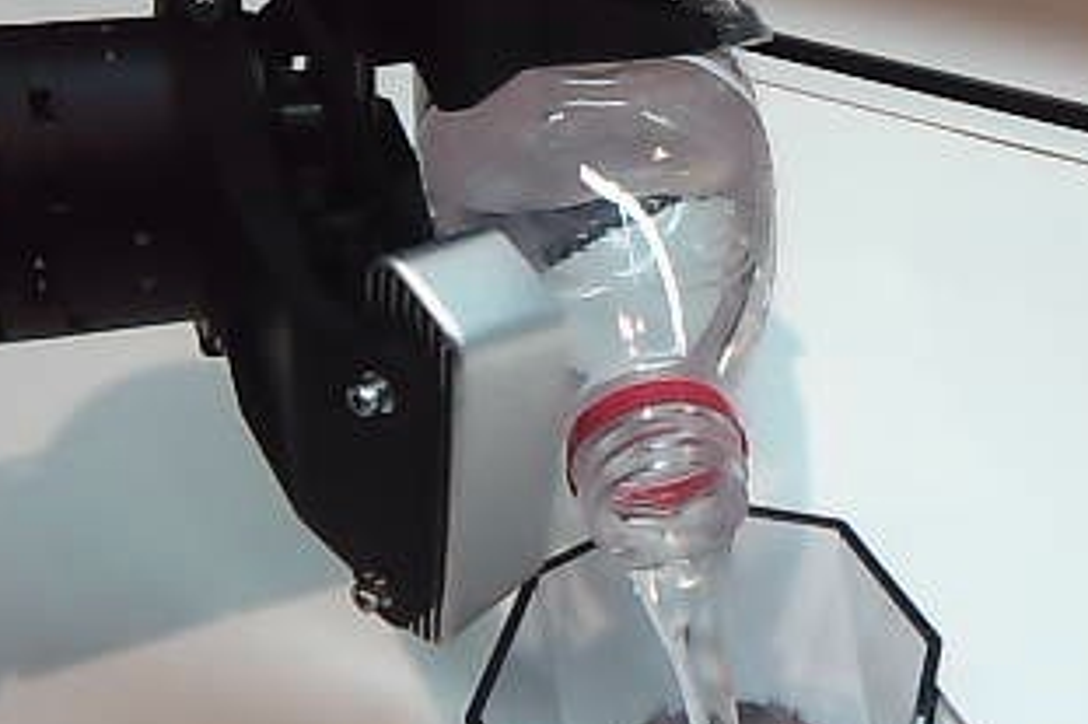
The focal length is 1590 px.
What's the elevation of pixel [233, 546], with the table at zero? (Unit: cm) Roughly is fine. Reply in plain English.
Its height is 0 cm.
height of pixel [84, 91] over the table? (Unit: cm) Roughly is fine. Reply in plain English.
It's 18 cm up.
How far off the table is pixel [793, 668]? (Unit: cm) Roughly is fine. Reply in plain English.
Its height is 6 cm.
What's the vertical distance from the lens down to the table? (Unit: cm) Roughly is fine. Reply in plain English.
The camera is at 34 cm.
